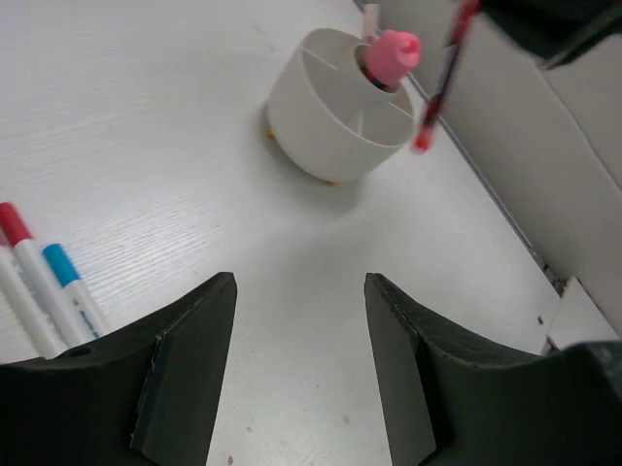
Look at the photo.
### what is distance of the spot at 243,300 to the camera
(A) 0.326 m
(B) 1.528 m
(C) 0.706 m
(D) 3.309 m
(A) 0.326 m

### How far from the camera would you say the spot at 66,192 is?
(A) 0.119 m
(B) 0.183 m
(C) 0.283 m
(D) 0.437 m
(C) 0.283 m

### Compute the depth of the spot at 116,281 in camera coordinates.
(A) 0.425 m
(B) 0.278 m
(B) 0.278 m

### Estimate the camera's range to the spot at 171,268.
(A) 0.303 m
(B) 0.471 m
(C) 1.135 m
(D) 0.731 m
(A) 0.303 m

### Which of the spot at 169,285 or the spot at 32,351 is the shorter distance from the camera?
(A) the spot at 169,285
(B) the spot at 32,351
(B) the spot at 32,351

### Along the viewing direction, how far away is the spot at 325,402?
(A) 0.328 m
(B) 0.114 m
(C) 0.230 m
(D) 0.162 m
(A) 0.328 m

